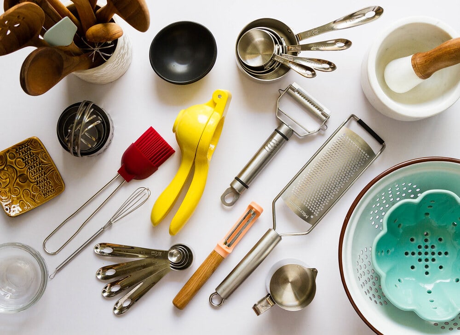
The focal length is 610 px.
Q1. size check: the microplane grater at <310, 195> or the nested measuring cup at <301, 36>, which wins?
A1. the microplane grater

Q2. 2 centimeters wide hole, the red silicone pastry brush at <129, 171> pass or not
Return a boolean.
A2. false

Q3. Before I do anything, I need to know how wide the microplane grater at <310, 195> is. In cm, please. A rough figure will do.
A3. 6 centimeters

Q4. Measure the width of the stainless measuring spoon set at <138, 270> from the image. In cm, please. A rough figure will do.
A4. 7 centimeters

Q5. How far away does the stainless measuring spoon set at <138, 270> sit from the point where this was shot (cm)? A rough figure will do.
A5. 81 centimeters

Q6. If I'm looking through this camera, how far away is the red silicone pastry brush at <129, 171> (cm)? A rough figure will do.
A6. 80 centimeters

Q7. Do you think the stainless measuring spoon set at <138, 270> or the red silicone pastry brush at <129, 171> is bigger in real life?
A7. the red silicone pastry brush

